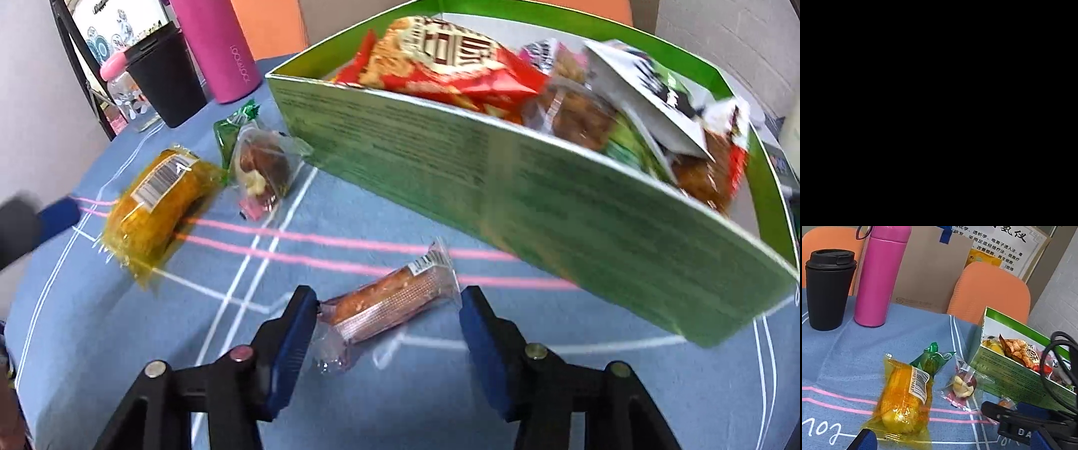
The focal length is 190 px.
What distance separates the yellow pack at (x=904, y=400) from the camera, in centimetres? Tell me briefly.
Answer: Maybe 17.0 cm.
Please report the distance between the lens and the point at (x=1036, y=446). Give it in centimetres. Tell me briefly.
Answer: The depth is 8.4 cm.
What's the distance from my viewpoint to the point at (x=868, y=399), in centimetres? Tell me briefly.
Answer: Somewhere near 20.3 cm.
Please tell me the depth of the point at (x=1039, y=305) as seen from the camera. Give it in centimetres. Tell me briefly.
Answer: That's 109.0 cm.
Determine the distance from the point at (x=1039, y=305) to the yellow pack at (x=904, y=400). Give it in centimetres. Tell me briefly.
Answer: 116.2 cm or so.
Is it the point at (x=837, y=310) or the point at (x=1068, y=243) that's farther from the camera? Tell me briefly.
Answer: The point at (x=1068, y=243) is the more distant one.
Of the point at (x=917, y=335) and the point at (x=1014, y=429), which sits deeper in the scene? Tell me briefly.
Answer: That's the point at (x=917, y=335).
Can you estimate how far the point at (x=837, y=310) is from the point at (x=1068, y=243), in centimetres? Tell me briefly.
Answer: 125.0 cm
